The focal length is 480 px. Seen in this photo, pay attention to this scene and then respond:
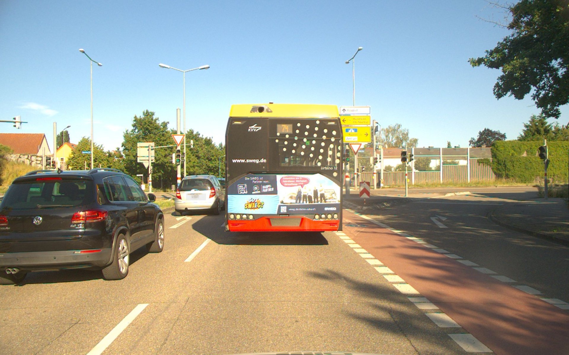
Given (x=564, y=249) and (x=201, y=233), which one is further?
(x=201, y=233)

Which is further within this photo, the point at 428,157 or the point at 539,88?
the point at 428,157

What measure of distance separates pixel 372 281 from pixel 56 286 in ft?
15.1

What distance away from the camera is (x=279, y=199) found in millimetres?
10032

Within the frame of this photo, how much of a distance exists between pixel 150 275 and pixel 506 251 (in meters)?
7.29

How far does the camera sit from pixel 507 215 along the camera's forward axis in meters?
17.7

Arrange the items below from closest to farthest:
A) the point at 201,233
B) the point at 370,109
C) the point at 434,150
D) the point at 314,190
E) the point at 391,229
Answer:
the point at 314,190 < the point at 201,233 < the point at 391,229 < the point at 370,109 < the point at 434,150

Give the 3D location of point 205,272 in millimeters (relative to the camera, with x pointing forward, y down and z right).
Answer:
(7774, 1514, -1357)

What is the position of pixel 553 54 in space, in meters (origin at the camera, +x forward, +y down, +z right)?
(12.59, -3.02, 6.95)

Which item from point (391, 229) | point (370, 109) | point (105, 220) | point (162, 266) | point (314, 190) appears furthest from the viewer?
point (370, 109)

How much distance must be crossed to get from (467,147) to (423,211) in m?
48.4

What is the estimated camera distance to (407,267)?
8.25 metres

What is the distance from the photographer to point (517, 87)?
48.1ft

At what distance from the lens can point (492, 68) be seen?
48.3 ft

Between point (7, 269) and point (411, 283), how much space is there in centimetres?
556

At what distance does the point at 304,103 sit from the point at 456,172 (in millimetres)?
59974

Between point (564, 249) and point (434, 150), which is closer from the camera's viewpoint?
point (564, 249)

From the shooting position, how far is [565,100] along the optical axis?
55.2 feet

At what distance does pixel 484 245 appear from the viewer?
1105 centimetres

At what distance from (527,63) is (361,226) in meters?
6.37

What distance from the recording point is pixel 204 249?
1017 cm

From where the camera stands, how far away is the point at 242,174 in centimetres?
1007

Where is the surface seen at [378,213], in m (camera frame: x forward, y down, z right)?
(20.42, 1.57, 3.80)
